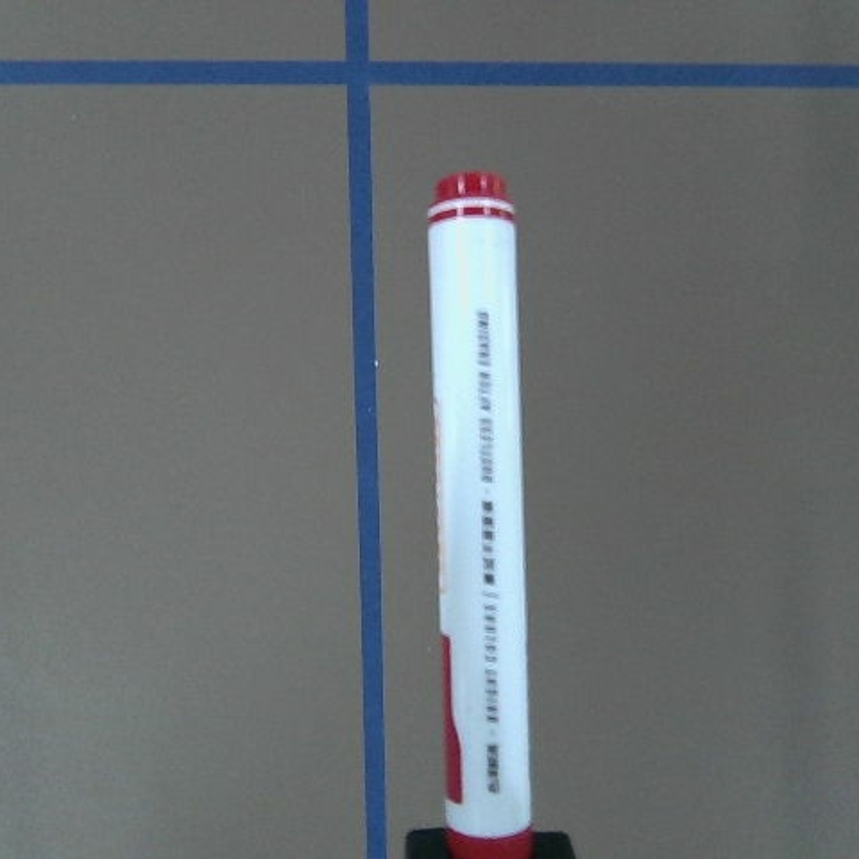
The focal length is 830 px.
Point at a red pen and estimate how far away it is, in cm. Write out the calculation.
Position in the image: (478, 519)
Edge pixels: (437, 517), (523, 514)
Size in pixels = sqrt((523 - 437)^2 + (517 - 514)^2) = 86 px
Real size ≈ 1.3 cm
Depth = focal length * real size / size in pixels = 830 * 1.3 / 86 = 12.5 cm
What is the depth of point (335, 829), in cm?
40.9
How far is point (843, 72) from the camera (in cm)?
37.4
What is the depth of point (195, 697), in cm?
39.8
